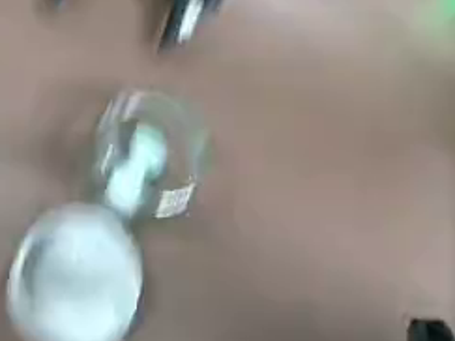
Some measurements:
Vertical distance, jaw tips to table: 34.2 cm.
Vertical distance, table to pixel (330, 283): 0.0 cm.
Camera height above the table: 48.3 cm.
